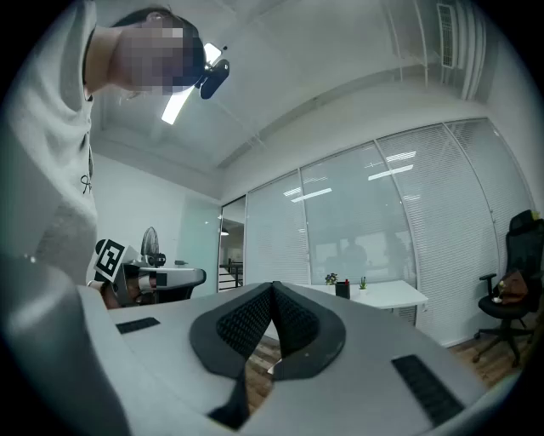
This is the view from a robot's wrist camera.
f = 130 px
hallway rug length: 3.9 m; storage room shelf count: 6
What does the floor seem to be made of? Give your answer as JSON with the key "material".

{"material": "wood or wood-look planks"}

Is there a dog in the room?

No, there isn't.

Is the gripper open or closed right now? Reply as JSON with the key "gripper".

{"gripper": "open"}

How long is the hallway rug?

The hallway rug is 3.9 m long.

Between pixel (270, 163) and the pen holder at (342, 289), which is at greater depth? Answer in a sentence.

My answer is pixel (270, 163).

